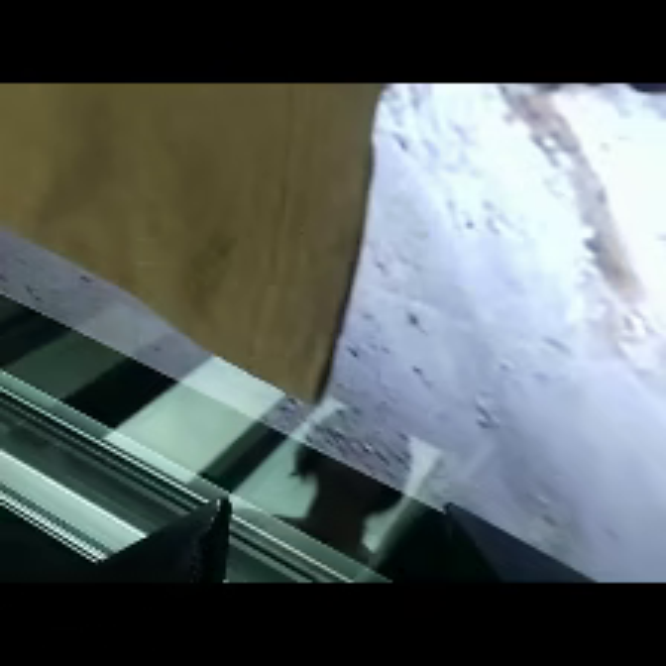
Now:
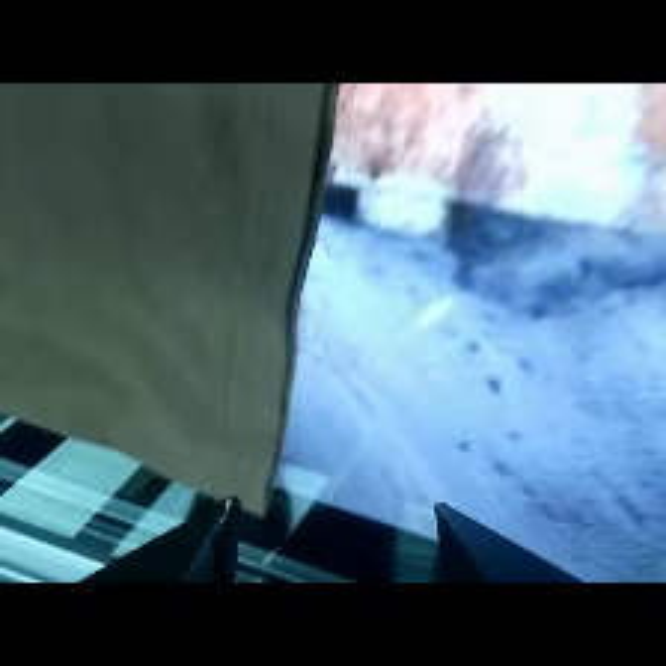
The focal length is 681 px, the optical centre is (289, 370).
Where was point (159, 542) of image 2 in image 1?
on the gripper
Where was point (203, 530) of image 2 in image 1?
on the gripper
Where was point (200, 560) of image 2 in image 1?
on the gripper
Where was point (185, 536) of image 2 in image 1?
on the gripper
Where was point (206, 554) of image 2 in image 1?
on the gripper
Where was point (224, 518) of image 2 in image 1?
on the gripper
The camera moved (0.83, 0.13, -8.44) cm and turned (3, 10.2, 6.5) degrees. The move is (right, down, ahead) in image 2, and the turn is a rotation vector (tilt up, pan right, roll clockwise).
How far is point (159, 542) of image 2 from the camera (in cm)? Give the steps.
Same point in image 1: it moves with the camera, so can't triangulate
Estimated depth ~ 15.7 cm
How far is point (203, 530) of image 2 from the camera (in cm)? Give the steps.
Same point in image 1: it moves with the camera, so can't triangulate
Estimated depth ~ 16.6 cm
